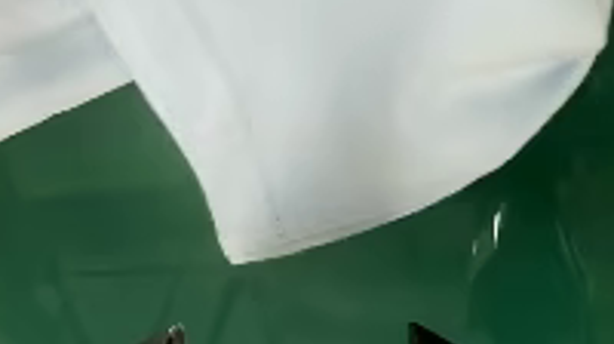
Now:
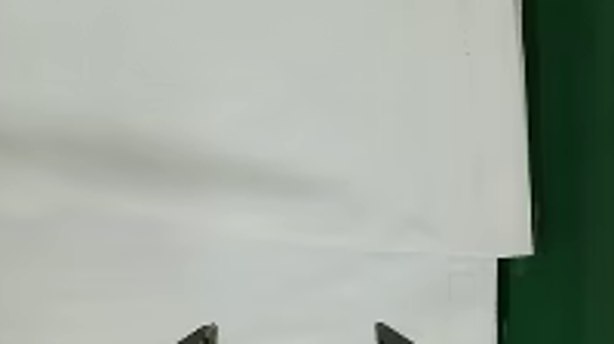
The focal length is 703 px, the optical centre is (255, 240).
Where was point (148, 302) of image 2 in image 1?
out of view
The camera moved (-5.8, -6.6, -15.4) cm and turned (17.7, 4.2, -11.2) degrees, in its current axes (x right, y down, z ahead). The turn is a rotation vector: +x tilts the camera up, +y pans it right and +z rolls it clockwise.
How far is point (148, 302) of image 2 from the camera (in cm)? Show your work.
Same point in image 1: out of view, so can't triangulate
Depth by eye ≈ 36.8 cm
